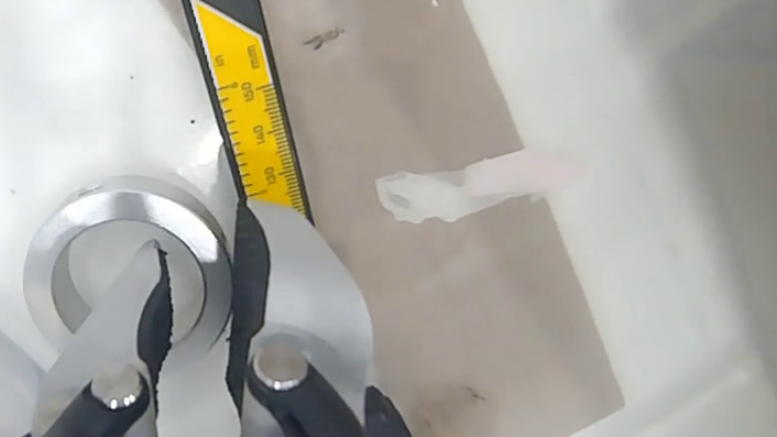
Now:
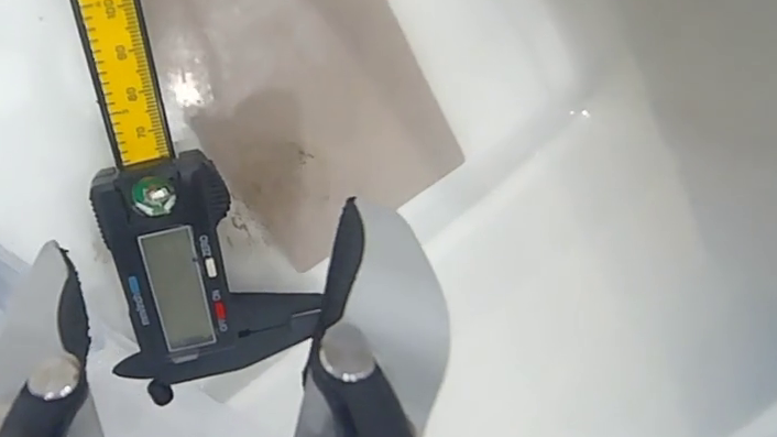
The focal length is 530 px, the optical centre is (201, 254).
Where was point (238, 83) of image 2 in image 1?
[426, 335]
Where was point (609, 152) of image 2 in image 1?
[754, 401]
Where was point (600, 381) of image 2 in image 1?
out of view
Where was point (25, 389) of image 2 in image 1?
on the gripper
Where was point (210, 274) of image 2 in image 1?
out of view
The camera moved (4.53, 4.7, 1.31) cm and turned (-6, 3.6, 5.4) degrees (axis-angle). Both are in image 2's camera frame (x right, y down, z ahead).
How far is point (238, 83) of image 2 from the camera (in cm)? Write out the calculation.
Same point in image 1: (426, 335)
Lens distortion: small
With the camera's turn undone = (426, 335) rotated by (6, -3.6, -5.4) degrees = (390, 258)
Parallax in y = 258 - 83 = 175 px
Pixels from centre = 258 - 254 = 4 px
Depth = (focal length · move down - pixels from centre · move ahead) / parallax = (530 · 4.7 - 4 · 1.31) / 175 = (2491 - 5.24) / 175 = 2485.76 / 175 = 14.2 cm
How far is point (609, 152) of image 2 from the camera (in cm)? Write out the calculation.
Same point in image 1: (754, 401)
Lens distortion: too large to triangulate
Depth ≈ 16.5 cm
